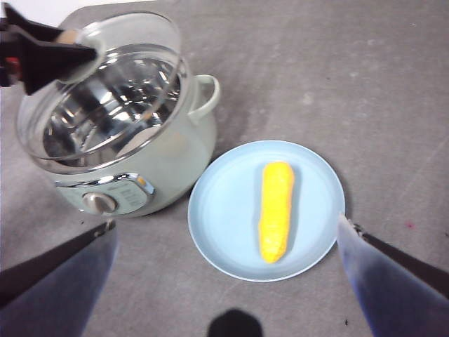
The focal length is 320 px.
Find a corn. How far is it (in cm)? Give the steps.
Position in the image: (275, 209)
Edge pixels: (271, 263), (279, 160)
Apparent span = sqrt((279 - 271)^2 + (263 - 160)^2) = 103 px
Physical span ≈ 13.0 cm
Distance = focal length * physical span / apparent span = 320 * 13.0 / 103 = 40.4 cm
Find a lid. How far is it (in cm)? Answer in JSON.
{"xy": [105, 85], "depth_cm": 49.8}
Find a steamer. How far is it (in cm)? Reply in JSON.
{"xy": [161, 161], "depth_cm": 38.5}
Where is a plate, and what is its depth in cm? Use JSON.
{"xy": [217, 203], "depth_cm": 44.2}
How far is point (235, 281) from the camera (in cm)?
37.9
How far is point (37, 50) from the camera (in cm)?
34.5
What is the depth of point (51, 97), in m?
0.46
